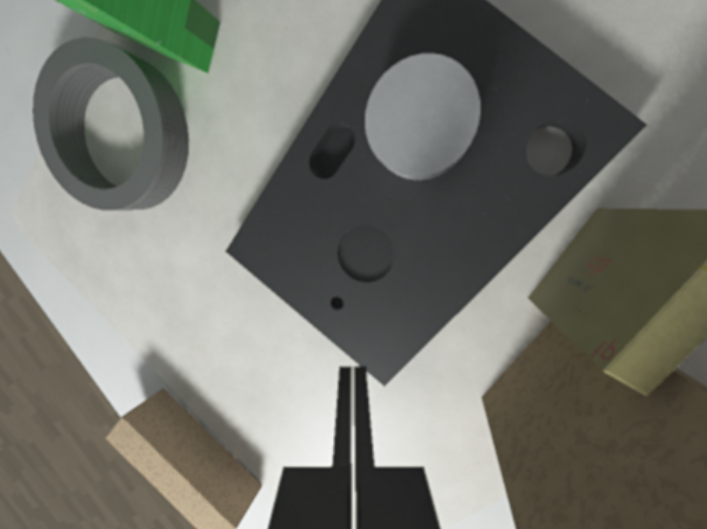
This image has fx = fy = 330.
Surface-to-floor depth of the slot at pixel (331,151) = 0.5 inches
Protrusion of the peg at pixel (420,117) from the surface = 0.9 inches
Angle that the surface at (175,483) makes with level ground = 0 degrees
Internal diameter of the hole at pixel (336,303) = 0.4 inches
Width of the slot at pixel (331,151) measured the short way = 0.7 inches
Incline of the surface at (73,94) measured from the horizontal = 90 degrees
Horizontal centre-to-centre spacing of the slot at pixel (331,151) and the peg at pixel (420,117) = 2.0 inches
